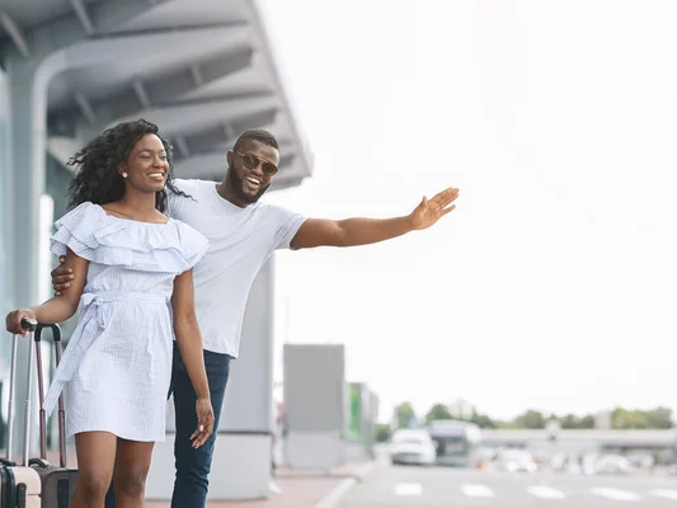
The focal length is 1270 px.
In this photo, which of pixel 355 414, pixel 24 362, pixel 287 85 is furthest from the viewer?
pixel 355 414

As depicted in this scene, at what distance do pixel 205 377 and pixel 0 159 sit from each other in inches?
658

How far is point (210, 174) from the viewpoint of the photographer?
1182 inches

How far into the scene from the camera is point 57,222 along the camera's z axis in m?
4.09

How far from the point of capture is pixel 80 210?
4130 mm

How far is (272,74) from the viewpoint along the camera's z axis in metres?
23.9

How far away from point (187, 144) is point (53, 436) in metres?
7.00

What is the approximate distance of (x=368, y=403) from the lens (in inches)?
2358

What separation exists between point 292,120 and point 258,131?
2205 cm

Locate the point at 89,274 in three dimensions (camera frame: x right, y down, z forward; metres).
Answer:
(-0.81, 0.07, 4.12)

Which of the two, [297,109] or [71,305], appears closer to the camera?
[71,305]

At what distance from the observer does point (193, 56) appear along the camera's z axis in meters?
22.8

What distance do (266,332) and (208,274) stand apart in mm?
10480

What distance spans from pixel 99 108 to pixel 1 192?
17.4 feet

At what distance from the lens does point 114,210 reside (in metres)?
4.17

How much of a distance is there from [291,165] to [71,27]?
9645mm

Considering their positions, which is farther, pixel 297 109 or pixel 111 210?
pixel 297 109

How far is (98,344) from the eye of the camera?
13.1ft

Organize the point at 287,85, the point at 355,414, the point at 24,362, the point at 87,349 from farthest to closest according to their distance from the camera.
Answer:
the point at 355,414, the point at 287,85, the point at 24,362, the point at 87,349

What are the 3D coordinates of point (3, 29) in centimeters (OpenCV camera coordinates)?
(-536, -359, 2027)

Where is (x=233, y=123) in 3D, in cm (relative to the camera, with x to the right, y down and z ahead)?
(-230, -284, 2768)

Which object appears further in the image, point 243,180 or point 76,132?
point 76,132

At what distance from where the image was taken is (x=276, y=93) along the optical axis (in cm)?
2533
